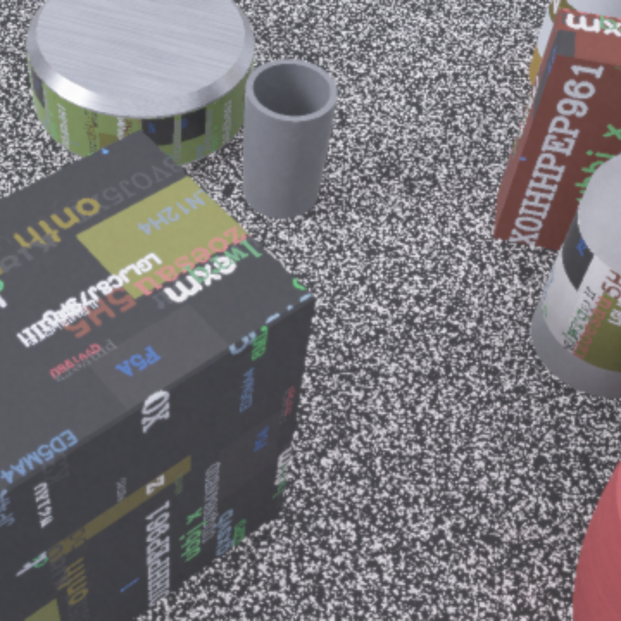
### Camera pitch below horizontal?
52 degrees

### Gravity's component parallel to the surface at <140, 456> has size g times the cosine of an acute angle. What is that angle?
0 degrees

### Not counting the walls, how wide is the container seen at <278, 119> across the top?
2.7 cm

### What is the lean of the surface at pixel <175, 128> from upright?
0 degrees

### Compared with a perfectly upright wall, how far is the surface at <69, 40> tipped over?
90 degrees

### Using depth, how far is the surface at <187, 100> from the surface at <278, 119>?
4.3 cm

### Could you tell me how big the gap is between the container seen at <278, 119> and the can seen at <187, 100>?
1.3 cm

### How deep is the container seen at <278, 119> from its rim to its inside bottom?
4.7 cm

